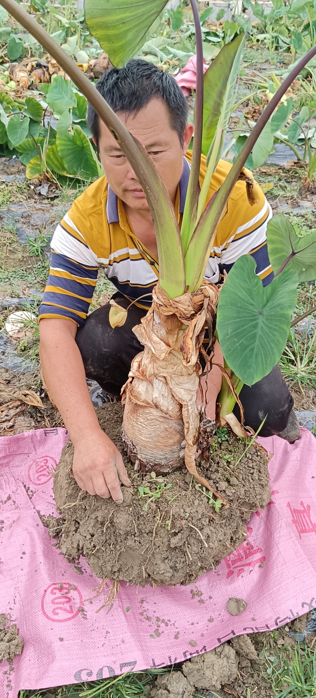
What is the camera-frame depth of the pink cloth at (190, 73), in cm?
305.3
